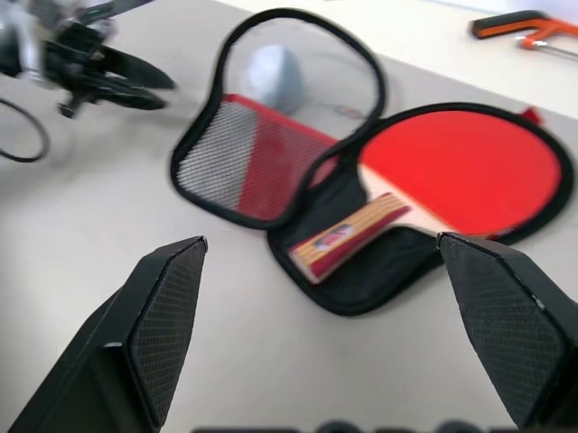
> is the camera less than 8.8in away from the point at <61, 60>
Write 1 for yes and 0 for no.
0
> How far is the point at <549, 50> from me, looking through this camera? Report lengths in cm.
44.8cm from the camera.
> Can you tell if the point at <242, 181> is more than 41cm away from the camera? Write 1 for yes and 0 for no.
0
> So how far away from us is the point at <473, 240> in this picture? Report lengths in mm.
It's 92mm away.
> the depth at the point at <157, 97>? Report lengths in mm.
Approximately 351mm.
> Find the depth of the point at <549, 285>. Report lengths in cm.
Roughly 6.9cm.
